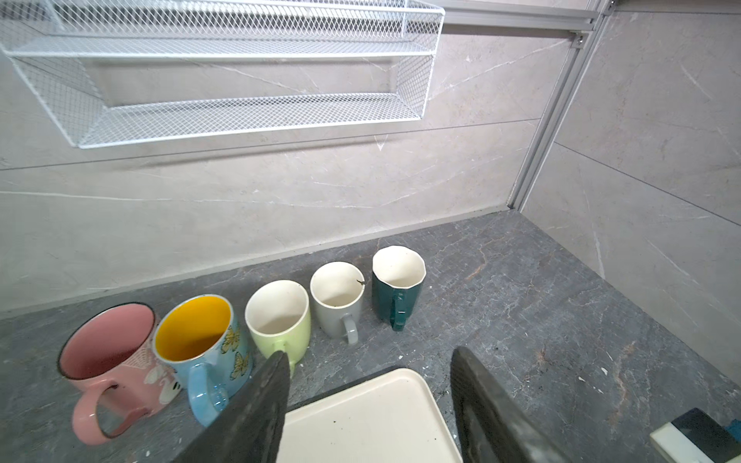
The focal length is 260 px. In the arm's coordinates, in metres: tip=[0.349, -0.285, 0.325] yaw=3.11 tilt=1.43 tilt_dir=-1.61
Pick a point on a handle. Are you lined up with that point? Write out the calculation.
Handle: at (207, 394)
Going straight down, the gripper lands: below the image
Gap right in the image ≈ -0.162 m
Gap up in the image ≈ 0.081 m
Image right, in the arm's axes = (cos(yaw), sin(yaw)) = (cos(3.11), sin(3.11)) = (-1.000, 0.032)
Image up, in the arm's axes = (-sin(yaw), cos(yaw)) = (-0.032, -1.000)
Move = gap right * image right + gap up * image up = -0.162 * (-1.000, 0.032) + 0.081 * (-0.032, -1.000) = (0.159, -0.086) m
New position = tip + move = (0.349, -0.285) + (0.159, -0.086) = (0.508, -0.371) m
Distance to move = sqrt(0.159^2 + (-0.086)^2) = 0.181 m
Lined up (within 0.02 m)? 0.181 >= 0.02, so no
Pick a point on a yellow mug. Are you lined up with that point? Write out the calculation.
Yellow mug: at (276, 311)
Going straight down, the gripper lands: below the image
Gap right in the image ≈ -0.126 m
Gap up in the image ≈ 0.198 m
Image right, in the arm's axes = (cos(yaw), sin(yaw)) = (cos(3.11), sin(3.11)) = (-1.000, 0.032)
Image up, in the arm's axes = (-sin(yaw), cos(yaw)) = (-0.032, -1.000)
Move = gap right * image right + gap up * image up = -0.126 * (-1.000, 0.032) + 0.198 * (-0.032, -1.000) = (0.120, -0.202) m
New position = tip + move = (0.349, -0.285) + (0.120, -0.202) = (0.469, -0.487) m
Distance to move = sqrt(0.120^2 + (-0.202)^2) = 0.235 m
Lined up (within 0.02 m)? 0.235 >= 0.02, so no
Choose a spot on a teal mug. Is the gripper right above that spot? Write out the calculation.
Teal mug: at (400, 272)
Going straight down, the gripper lands: below the image
Gap right in the image ≈ 0.064 m
Gap up in the image ≈ 0.265 m
Image right, in the arm's axes = (cos(yaw), sin(yaw)) = (cos(3.11), sin(3.11)) = (-1.000, 0.032)
Image up, in the arm's axes = (-sin(yaw), cos(yaw)) = (-0.032, -1.000)
Move = gap right * image right + gap up * image up = 0.064 * (-1.000, 0.032) + 0.265 * (-0.032, -1.000) = (-0.072, -0.263) m
New position = tip + move = (0.349, -0.285) + (-0.072, -0.263) = (0.277, -0.548) m
Distance to move = sqrt((-0.072)^2 + (-0.263)^2) = 0.273 m
Lined up (within 0.02 m)? 0.273 >= 0.02, so no
